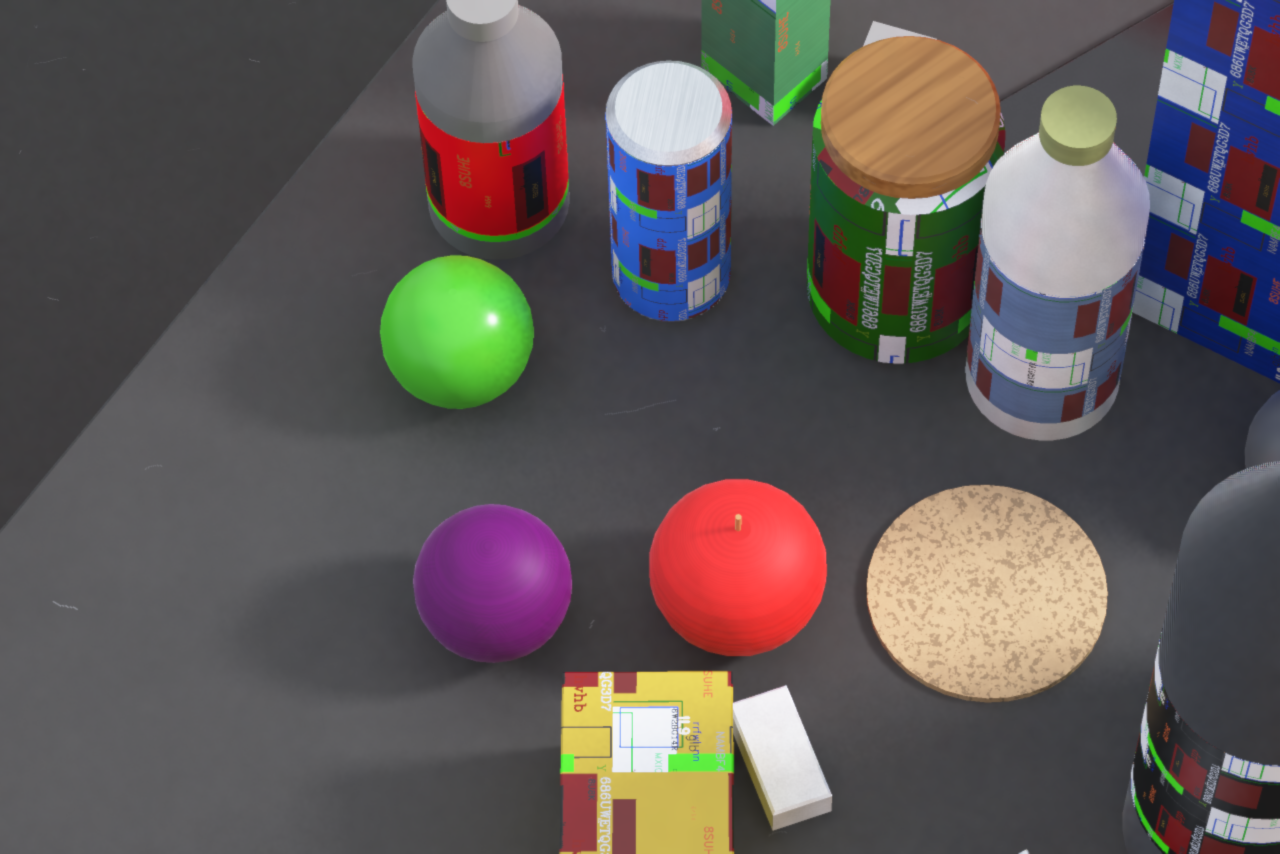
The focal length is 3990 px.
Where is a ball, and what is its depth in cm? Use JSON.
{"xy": [456, 332], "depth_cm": 170.4}
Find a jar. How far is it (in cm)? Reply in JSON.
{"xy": [900, 197], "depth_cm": 164.8}
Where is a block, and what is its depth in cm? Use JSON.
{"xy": [780, 758], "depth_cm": 165.2}
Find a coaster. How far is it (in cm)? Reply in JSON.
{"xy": [986, 593], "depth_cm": 170.3}
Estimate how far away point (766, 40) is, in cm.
177.6
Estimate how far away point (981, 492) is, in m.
1.728
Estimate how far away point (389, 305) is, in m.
1.725
